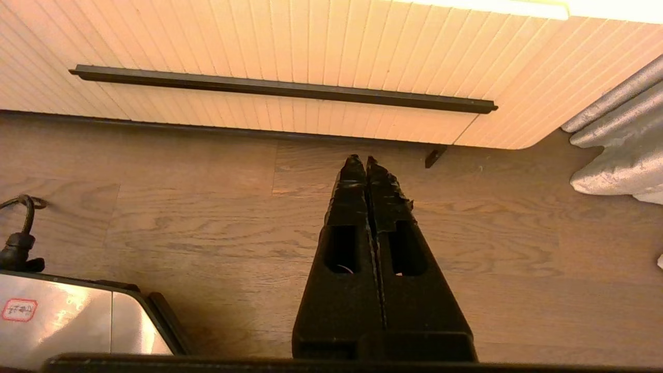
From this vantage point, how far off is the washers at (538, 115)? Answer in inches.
Not visible.
What depth does the camera see the wooden floor at (206, 222) at? Answer in inches.
25.2in.
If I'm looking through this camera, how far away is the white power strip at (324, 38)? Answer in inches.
No white power strip in this image.
